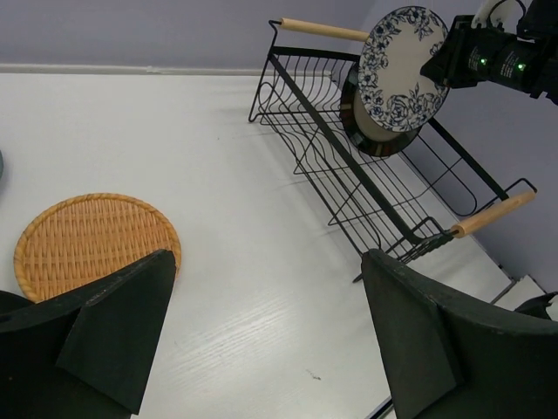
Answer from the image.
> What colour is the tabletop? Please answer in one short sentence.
The tabletop is white.
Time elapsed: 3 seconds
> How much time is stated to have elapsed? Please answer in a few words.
3 seconds
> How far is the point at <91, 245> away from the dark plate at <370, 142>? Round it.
About 0.59m, straight-line.
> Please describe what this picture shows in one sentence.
A robotic gripper holds a patterned plate at a black wire dish rack on a white table, with a round woven mat lying to the left.
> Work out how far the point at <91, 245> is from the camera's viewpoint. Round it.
0.41m.
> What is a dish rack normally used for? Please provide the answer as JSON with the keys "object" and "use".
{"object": "dish rack", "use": "holding dishes while they dry or are stored"}
